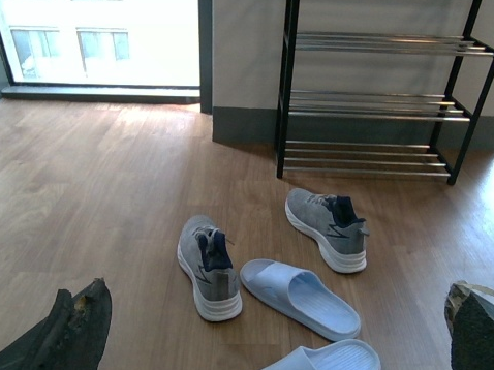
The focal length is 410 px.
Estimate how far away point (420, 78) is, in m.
1.223
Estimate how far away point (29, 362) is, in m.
0.070
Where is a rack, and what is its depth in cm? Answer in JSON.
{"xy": [438, 109], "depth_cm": 127.1}
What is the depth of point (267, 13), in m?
1.122
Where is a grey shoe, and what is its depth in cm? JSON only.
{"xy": [326, 217], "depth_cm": 85.7}
